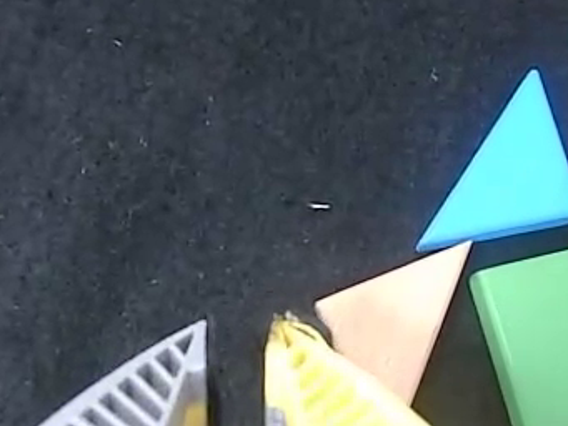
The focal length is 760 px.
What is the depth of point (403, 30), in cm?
16.9
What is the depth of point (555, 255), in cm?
14.8
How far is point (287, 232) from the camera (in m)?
0.159
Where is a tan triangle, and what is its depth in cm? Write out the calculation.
Location: (392, 320)
Endpoints: (347, 289), (441, 325)
Span in the image = sqrt((441 - 347)^2 + (325 - 289)^2) = 101 px
Actual span ≈ 1.9 cm
Distance from the camera = focal length * actual span / span in the image = 760 * 1.9 / 101 = 14.3 cm
